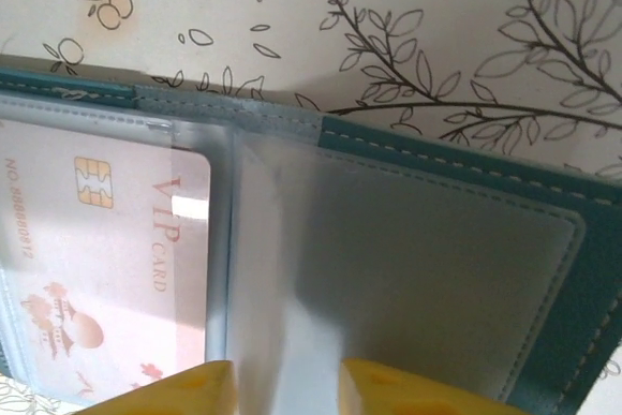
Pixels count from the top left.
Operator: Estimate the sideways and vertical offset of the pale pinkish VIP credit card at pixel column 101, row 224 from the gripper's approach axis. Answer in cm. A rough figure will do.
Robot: Left: 4 centimeters, then up: 3 centimeters
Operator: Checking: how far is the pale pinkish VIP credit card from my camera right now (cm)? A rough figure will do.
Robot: 10 centimeters
